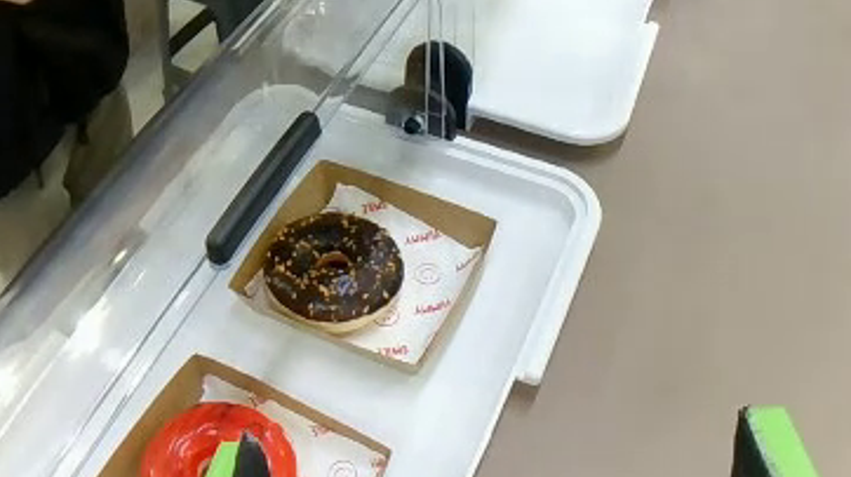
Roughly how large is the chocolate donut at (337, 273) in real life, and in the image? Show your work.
Actual size ≈ 9.3 cm
Edge pixels: (274, 240), (394, 300)
Size in the image = √((394 − 274)² + (300 − 240)²) = 134 px
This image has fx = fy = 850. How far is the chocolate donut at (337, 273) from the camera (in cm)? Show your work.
Distance = focal length × actual size ÷ size in the image = 850 × 9.3 ÷ 134 = 59.0 cm
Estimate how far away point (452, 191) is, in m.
0.63
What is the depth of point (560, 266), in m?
0.57
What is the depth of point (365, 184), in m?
0.62
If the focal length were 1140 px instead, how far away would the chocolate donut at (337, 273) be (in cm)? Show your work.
Distance = focal length × actual size ÷ size in the image = 1140 × 9.3 ÷ 134 = 79.1 cm
